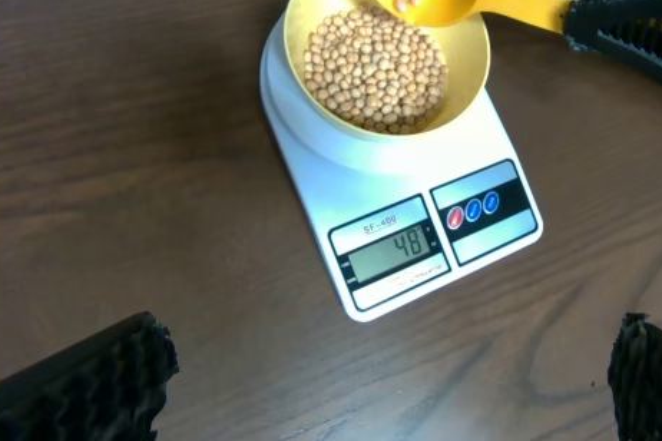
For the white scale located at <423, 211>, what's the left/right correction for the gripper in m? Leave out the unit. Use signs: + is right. +0.018
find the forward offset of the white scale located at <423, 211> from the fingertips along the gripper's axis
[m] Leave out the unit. 0.198
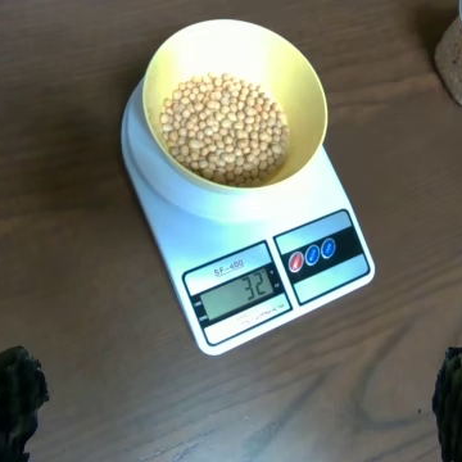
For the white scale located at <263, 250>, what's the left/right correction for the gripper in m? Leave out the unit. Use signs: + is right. +0.015
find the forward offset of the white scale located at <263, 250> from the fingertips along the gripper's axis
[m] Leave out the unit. 0.198
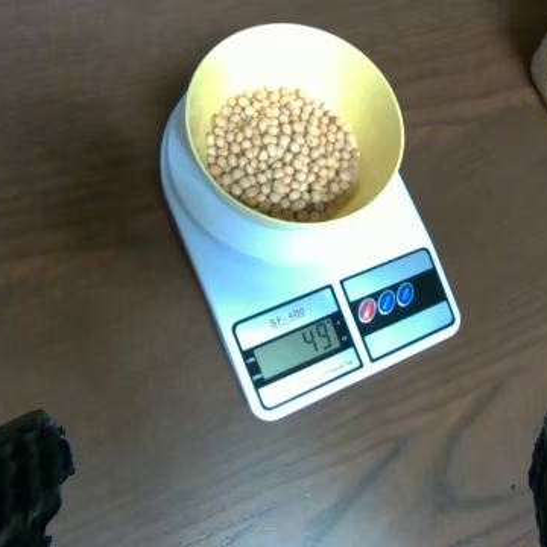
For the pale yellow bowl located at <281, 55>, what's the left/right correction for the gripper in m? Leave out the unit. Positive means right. -0.013
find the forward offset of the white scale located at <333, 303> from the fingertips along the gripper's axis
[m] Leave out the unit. 0.198
